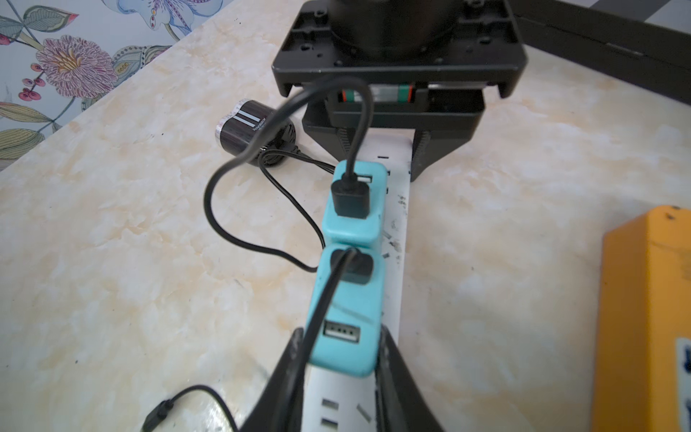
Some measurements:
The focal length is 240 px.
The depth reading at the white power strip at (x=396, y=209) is 14.1 centimetres.
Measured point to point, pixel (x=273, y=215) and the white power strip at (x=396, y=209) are 10.8 centimetres apart.
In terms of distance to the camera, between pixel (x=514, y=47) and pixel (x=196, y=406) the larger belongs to pixel (x=196, y=406).
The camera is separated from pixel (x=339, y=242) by 10.1 centimetres.
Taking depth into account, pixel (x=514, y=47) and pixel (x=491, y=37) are 1.0 centimetres apart.
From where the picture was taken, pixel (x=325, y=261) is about 9.4 centimetres away.
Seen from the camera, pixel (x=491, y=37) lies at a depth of 9.6 centimetres.
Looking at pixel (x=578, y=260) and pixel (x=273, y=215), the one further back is pixel (x=273, y=215).
